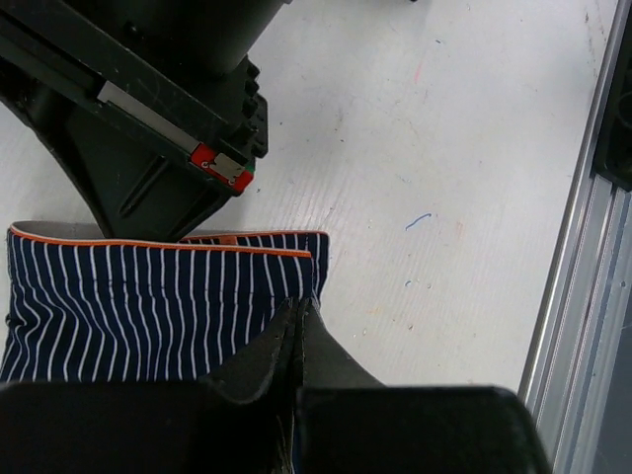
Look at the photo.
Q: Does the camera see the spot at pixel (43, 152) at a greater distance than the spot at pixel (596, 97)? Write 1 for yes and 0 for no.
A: 0
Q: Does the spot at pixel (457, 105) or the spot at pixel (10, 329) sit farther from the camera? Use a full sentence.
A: Of the pair the spot at pixel (457, 105) and the spot at pixel (10, 329), the one farther out is the spot at pixel (457, 105).
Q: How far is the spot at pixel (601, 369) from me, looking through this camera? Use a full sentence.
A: The spot at pixel (601, 369) has a depth from the camera of 333 mm.
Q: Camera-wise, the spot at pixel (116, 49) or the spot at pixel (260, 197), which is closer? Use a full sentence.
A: Comparing the spot at pixel (116, 49) with the spot at pixel (260, 197), the nearer to the camera is the spot at pixel (116, 49).
